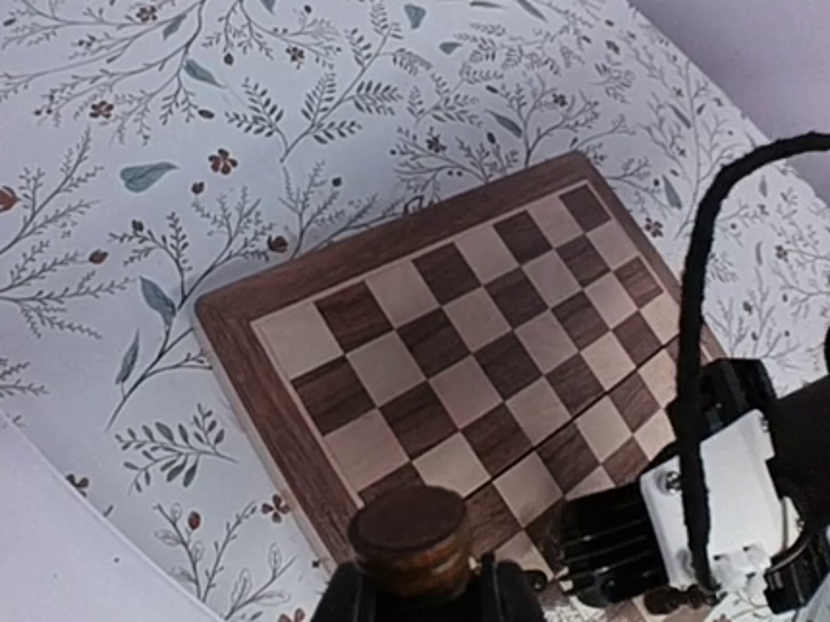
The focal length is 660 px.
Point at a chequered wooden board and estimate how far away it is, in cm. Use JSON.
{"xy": [475, 350], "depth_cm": 33.7}
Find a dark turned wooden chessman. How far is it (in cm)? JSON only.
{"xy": [412, 539], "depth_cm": 8.1}
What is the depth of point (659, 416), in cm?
36.2
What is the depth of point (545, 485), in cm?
31.3
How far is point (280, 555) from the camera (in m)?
0.27
